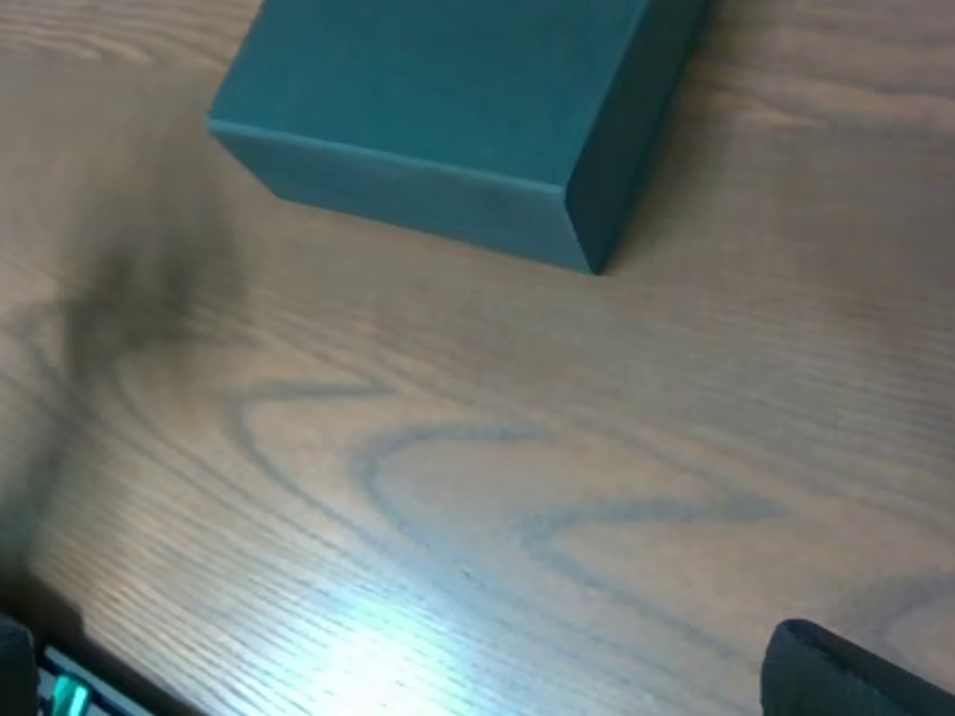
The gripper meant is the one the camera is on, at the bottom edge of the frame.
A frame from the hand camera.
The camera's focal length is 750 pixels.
how much to nudge the hand left or right for the box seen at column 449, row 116
Roughly 25 mm to the right for the box.
Distance from the jaw tips to the box along the approach axis?
275 mm or so.
camera image wise should i go up or down to be aiming at the box
The gripper should go up.
